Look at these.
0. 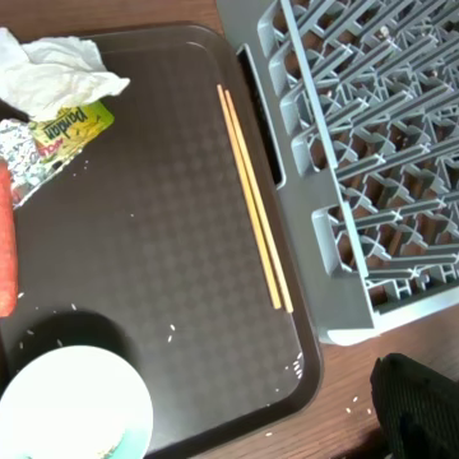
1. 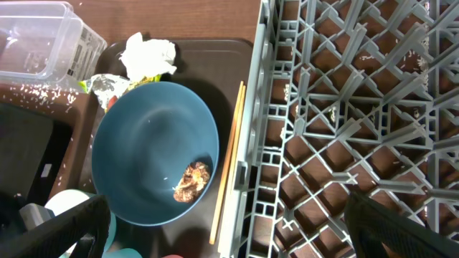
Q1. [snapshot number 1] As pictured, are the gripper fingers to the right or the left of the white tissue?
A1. right

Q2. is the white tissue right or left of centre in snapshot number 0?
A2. left

